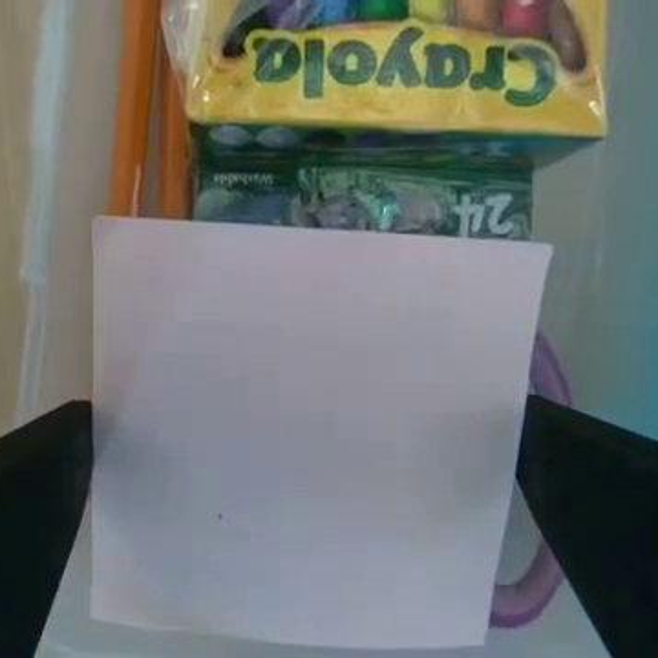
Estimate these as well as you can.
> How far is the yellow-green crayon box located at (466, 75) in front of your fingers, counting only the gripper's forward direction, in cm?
Around 1.0 cm forward.
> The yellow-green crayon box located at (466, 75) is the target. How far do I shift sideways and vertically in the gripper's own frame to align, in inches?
It's 1.0 in to the right and 2.4 in up in the gripper's frame.
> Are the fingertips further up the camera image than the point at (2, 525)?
Yes.
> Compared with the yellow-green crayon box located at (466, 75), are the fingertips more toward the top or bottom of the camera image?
The fingertips are nearer the bottom of the camera image than the yellow-green crayon box located at (466, 75).
